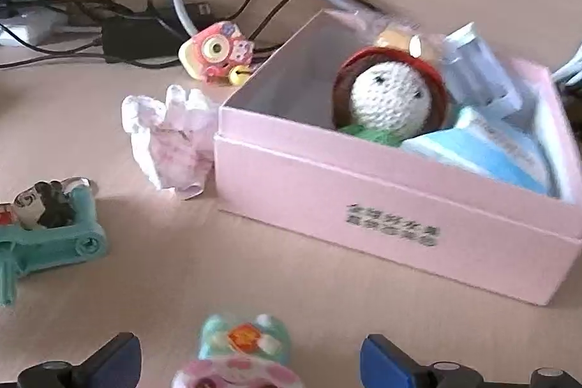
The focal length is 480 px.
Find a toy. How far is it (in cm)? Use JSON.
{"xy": [218, 53], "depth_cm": 37.9}
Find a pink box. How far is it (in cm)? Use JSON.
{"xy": [290, 171], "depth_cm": 24.0}
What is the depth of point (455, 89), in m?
0.316
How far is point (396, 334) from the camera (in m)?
0.219
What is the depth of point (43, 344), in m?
0.211
